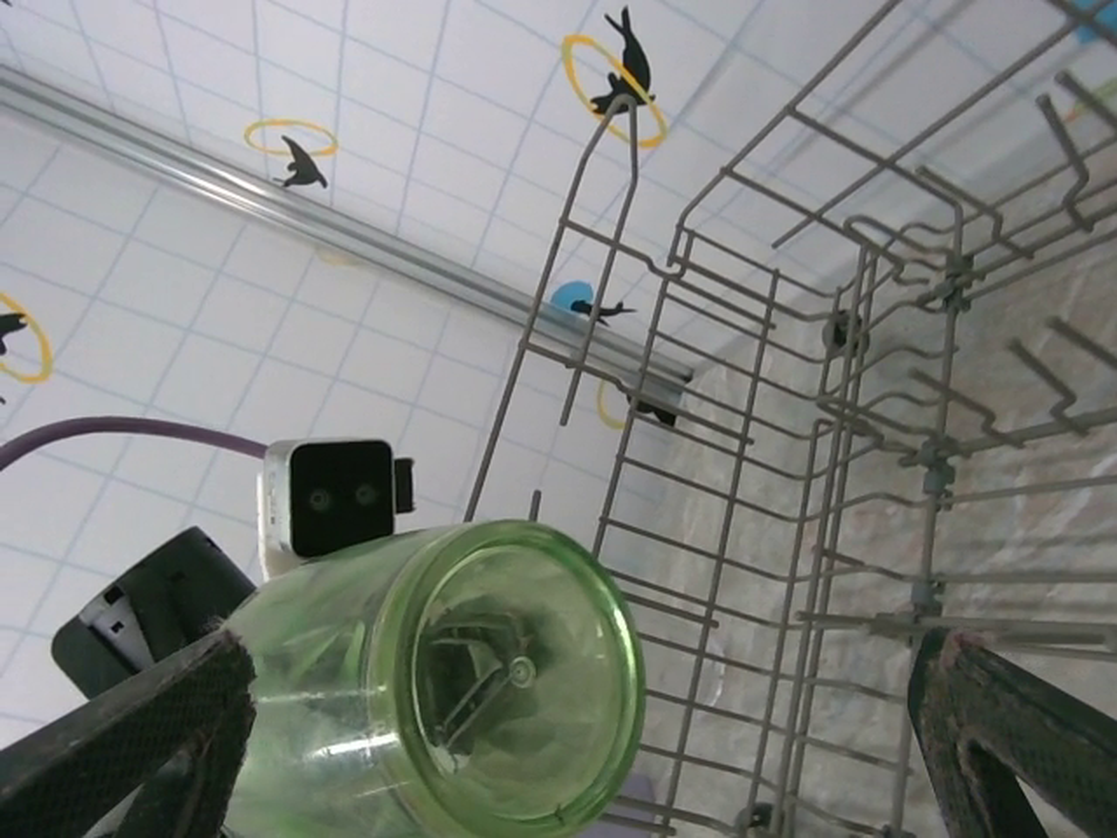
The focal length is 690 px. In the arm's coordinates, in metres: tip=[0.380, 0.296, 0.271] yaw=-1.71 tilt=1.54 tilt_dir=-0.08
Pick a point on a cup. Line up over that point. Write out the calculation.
Cup: pixel (472, 681)
Spot straight below the gripper: right of the image
Offset right in the image ~ -0.043 m
Offset up in the image ~ 0.029 m
Image right, in the arm's axes = (cos(yaw), sin(yaw)) = (cos(-1.71), sin(-1.71)) = (-0.139, -0.990)
Image up, in the arm's axes = (-sin(yaw), cos(yaw)) = (0.990, -0.139)
Move = offset right * image right + offset up * image up = -0.043 * (-0.139, -0.990) + 0.029 * (0.990, -0.139) = (0.035, 0.039) m
Target = tip + move = (0.380, 0.296) + (0.035, 0.039) = (0.415, 0.335) m
Length of the move = sqrt(0.035**2 + 0.039**2) = 0.052 m
Lined up to begin with (within 0.02 m)? 0.052 >= 0.02, so no
